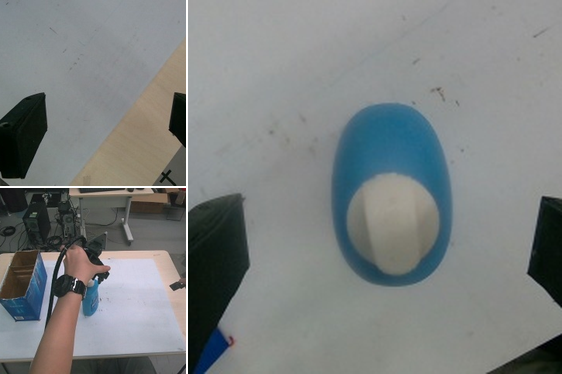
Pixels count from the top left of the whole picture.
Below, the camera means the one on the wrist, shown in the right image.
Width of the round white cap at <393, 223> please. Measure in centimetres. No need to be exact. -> 3 centimetres
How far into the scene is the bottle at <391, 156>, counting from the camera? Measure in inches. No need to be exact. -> 5 inches
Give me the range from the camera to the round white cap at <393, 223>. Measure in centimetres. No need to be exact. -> 11 centimetres
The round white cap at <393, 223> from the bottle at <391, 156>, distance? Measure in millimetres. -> 35 millimetres
